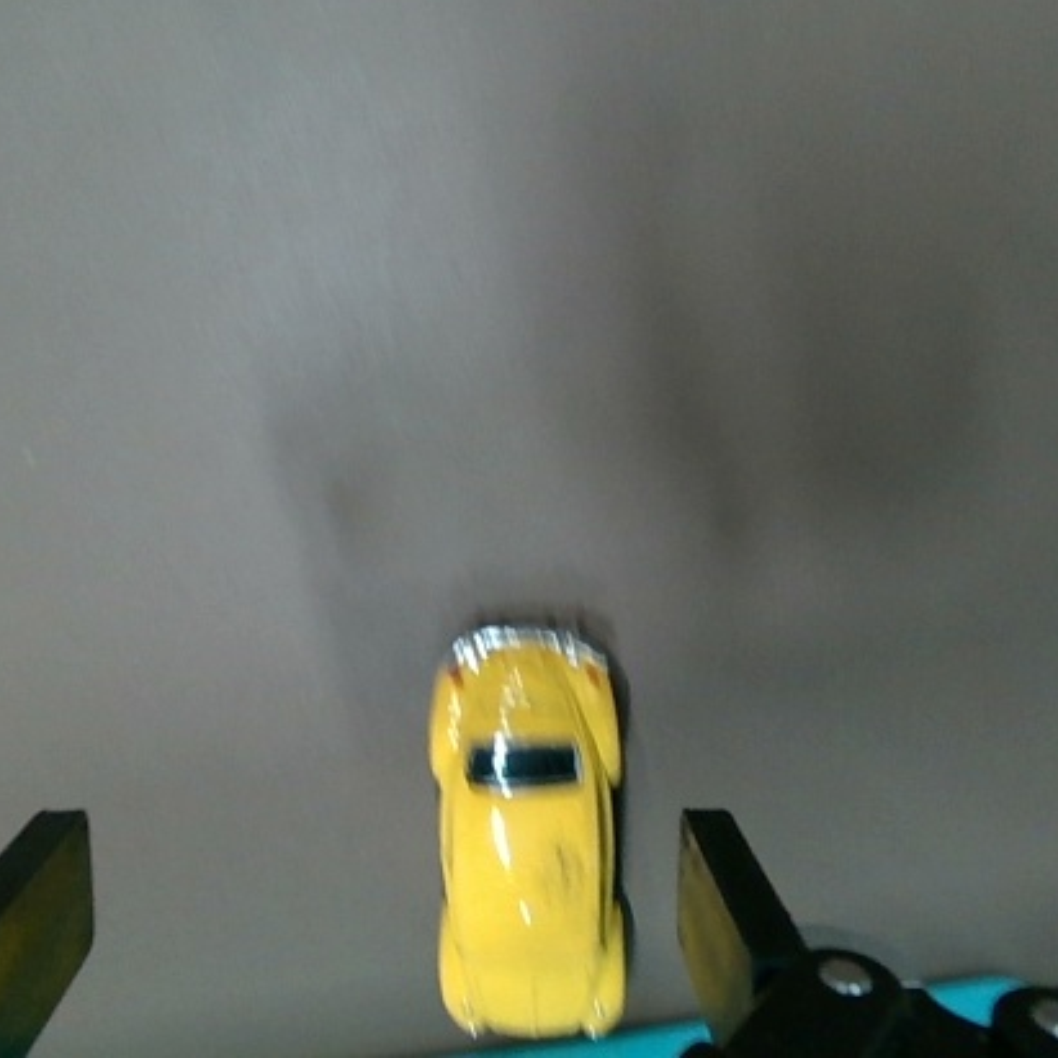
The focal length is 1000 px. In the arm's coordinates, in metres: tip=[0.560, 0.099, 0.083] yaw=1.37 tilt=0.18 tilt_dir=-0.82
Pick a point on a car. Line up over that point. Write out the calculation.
Car: pixel (526, 837)
Spot straight below the gripper: (440, 641)
Error right in the image ≈ 0.021 m
Error up in the image ≈ -0.037 m
Image right, in the arm's axes = (cos(yaw), sin(yaw)) = (cos(1.37), sin(1.37)) = (0.199, 0.980)
Image up, in the arm's axes = (-sin(yaw), cos(yaw)) = (-0.980, 0.199)
Move = error right × image right + error up × image up = 0.021 × (0.199, 0.980) + (-0.037) × (-0.980, 0.199) = (0.040, 0.013) m
Target = tip + move = (0.560, 0.099) + (0.040, 0.013) = (0.600, 0.112) m
Length of the move = √(0.040² + 0.013²) = 0.042 m
Lined up to begin with (within 0.02 m)? 0.042 ≥ 0.02, so no
